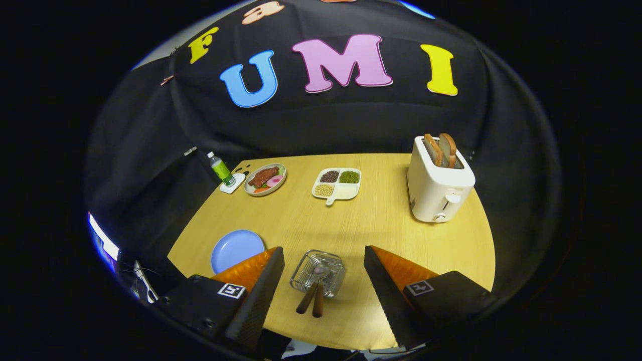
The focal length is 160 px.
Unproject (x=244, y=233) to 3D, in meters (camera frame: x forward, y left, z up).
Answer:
(0.442, 0.247, -0.164)

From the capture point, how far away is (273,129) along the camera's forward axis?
75.6cm

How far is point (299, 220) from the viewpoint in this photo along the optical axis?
47.3 centimetres

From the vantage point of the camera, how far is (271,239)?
1.426 ft

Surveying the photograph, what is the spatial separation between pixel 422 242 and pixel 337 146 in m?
0.602

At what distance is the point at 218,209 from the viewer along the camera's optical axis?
0.603 meters

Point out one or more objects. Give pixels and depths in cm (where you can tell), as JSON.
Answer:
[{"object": "wire cutlery holder", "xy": [317, 272]}, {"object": "blue plate", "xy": [237, 249], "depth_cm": 41.3}]

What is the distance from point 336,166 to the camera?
65.5cm

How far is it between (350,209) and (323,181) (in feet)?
0.567

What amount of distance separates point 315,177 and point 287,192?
4.90 inches

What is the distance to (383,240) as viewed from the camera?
0.351 meters

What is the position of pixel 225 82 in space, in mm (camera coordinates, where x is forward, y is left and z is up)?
(560, 516, 621)

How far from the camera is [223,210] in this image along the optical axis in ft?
1.927

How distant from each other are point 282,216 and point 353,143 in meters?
0.486

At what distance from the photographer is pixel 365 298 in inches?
9.83

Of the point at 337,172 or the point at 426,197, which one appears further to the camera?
the point at 337,172

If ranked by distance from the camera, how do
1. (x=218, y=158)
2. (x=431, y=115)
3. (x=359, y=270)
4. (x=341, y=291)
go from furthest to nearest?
(x=218, y=158)
(x=431, y=115)
(x=359, y=270)
(x=341, y=291)

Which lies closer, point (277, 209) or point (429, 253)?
point (429, 253)
